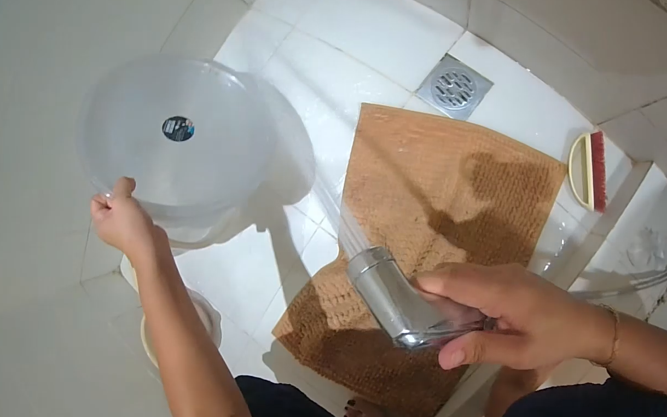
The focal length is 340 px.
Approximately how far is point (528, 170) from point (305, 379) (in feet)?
1.95

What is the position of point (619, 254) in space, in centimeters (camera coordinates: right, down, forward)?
(46.5, 5.8, 40.1)

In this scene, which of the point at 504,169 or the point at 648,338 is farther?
the point at 504,169

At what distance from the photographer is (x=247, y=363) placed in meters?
0.69

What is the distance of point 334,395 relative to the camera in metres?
0.62

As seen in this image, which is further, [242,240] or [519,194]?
[242,240]

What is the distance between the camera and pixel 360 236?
22.55 inches

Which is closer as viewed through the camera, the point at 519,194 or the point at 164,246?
the point at 164,246

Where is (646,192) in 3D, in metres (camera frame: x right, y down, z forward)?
(0.515, -0.053, 0.383)

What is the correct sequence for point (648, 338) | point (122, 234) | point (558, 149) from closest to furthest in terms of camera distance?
point (648, 338) < point (122, 234) < point (558, 149)

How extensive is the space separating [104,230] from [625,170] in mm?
796

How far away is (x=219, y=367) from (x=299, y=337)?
33.6 cm

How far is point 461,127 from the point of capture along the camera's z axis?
0.53 meters

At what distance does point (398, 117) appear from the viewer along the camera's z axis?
56.9 cm

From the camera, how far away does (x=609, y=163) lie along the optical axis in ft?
1.48

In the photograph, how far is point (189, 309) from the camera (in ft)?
1.07

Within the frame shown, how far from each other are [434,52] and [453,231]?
1.087 ft

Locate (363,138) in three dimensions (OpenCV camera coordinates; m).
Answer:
(0.051, -0.125, 0.594)

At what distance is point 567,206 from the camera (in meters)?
0.48

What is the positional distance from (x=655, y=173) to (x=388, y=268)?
55.4cm

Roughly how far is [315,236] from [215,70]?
1.188ft

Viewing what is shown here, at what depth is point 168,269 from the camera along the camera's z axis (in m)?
0.32

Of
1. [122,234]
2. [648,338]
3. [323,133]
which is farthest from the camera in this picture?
[323,133]
